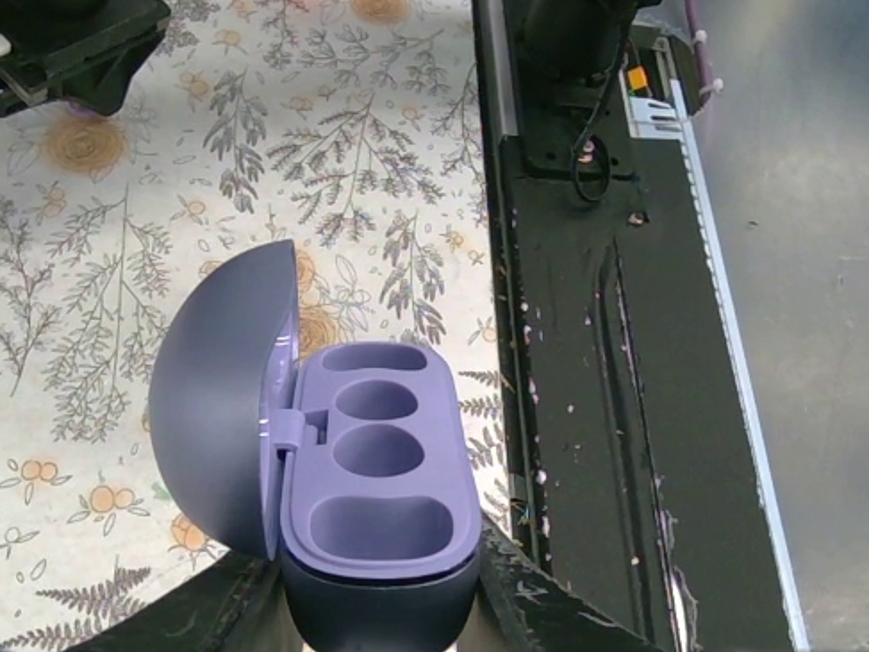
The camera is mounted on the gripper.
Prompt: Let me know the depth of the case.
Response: Approximately 11.1 centimeters

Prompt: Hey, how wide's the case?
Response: Approximately 5.7 centimeters

